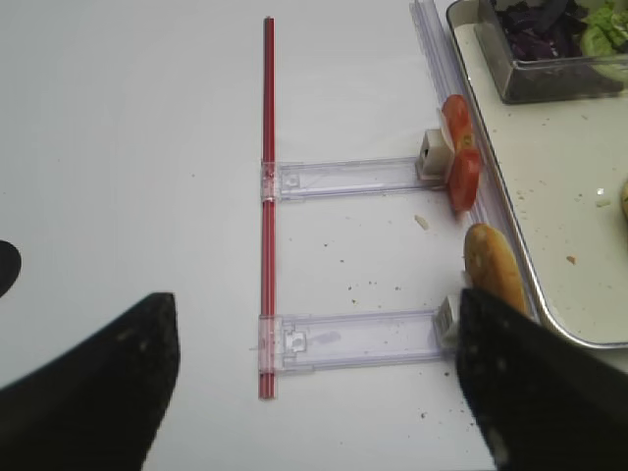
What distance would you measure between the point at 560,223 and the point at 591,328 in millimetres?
83

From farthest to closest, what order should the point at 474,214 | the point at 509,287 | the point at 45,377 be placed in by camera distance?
the point at 474,214, the point at 509,287, the point at 45,377

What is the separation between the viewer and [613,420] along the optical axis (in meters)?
0.063

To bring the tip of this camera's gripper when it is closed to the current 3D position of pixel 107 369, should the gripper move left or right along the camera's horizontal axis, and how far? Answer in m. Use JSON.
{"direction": "left", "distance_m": 0.036}

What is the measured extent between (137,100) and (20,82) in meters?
0.130

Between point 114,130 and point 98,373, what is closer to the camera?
point 98,373

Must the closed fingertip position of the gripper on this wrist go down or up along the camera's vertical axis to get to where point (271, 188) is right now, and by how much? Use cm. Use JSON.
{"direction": "up", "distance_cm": 4.8}

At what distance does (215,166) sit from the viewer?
16.57 inches

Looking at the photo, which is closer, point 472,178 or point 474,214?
point 472,178

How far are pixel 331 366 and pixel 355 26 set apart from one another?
36.3 centimetres

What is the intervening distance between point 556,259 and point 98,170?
1.248ft

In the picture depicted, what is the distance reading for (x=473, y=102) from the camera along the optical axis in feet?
1.393

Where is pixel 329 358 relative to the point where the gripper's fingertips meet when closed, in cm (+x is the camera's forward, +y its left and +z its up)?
(20.4, -0.8, -7.0)

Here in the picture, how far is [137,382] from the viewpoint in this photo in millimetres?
86

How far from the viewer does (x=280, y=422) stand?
304 mm

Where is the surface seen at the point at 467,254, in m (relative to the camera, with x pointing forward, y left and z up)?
(0.306, -0.097, -0.027)

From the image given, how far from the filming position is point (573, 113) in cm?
43.5

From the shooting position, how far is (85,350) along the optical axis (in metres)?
0.089

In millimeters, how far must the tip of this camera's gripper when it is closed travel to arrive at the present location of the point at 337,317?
225

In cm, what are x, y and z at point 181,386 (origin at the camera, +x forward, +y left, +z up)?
(10.9, 3.0, -3.9)

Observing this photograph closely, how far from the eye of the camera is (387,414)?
305 millimetres

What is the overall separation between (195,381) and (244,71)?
0.305m

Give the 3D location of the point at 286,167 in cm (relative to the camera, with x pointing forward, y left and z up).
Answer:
(41.7, 2.5, 4.0)

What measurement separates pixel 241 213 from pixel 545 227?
23.8 cm

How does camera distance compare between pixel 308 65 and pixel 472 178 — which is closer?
pixel 472 178

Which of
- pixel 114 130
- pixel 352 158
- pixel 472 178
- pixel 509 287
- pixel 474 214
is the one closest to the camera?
pixel 509 287

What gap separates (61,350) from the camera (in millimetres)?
337
